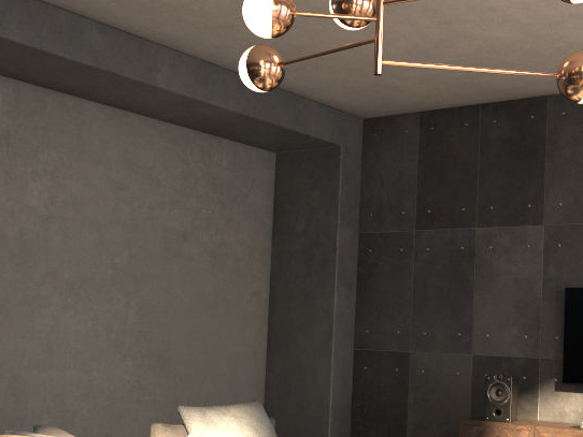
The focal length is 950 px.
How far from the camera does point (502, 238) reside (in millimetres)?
7407

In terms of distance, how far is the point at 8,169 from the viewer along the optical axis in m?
6.52

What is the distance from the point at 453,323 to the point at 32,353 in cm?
324

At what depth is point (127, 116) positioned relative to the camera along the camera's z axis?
24.1ft

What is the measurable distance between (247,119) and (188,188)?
2.68 feet

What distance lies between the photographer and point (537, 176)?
23.9 feet

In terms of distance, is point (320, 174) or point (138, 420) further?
point (320, 174)

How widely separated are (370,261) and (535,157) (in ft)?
5.62

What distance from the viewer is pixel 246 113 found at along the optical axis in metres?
7.27

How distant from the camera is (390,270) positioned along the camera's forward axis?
26.4 ft

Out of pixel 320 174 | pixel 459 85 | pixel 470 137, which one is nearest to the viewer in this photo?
pixel 459 85

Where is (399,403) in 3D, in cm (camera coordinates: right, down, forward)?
(90, 154, 781)

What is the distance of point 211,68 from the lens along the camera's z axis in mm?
6999

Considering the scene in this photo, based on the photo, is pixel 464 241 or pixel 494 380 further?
pixel 464 241

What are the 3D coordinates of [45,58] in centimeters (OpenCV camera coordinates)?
(-151, -98, 606)

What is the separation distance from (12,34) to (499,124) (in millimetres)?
3772

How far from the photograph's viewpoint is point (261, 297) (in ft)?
27.6

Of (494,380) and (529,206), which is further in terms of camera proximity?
(529,206)

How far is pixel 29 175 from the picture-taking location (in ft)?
21.8

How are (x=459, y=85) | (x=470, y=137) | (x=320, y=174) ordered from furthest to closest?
1. (x=320, y=174)
2. (x=470, y=137)
3. (x=459, y=85)

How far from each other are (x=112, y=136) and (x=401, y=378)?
3.03m

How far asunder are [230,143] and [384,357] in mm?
2244

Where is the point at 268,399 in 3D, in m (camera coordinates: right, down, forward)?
(-0.20, 1.61, 8.34)
